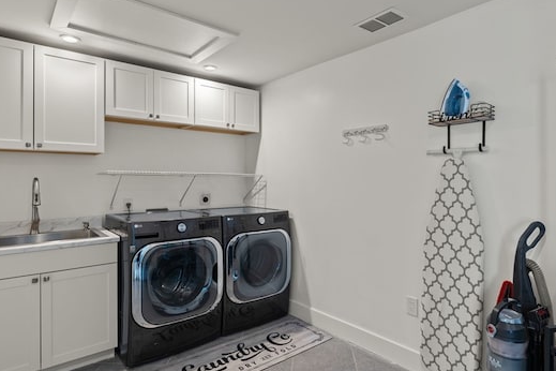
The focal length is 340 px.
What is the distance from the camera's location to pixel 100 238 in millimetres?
2434

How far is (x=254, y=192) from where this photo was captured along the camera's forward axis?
3860 mm

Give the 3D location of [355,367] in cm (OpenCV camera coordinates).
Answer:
(55, 129, 247)

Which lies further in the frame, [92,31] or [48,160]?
[48,160]

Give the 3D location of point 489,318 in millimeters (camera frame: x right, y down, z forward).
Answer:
(1116, 704, 1823)

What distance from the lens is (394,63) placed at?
2488 millimetres

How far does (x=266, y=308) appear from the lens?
3156 millimetres

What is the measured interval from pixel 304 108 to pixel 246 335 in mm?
2081

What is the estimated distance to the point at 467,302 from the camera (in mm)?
2032

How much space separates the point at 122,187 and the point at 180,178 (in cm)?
56

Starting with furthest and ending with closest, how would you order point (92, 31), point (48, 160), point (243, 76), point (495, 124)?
1. point (243, 76)
2. point (48, 160)
3. point (92, 31)
4. point (495, 124)

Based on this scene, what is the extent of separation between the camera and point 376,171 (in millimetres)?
2625

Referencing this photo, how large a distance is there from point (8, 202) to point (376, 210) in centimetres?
278

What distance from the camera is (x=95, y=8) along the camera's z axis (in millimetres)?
2020

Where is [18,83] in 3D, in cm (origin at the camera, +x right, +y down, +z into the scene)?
(-179, -71, 237)

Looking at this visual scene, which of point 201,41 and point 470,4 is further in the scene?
point 201,41

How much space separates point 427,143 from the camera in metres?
2.31

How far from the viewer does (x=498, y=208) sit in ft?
6.50

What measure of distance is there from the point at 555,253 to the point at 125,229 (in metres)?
2.63

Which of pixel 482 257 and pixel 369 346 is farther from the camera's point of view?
pixel 369 346

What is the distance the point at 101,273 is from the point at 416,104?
98.6 inches

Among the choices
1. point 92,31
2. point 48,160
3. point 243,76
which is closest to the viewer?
point 92,31

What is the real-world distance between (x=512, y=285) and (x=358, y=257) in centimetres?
111
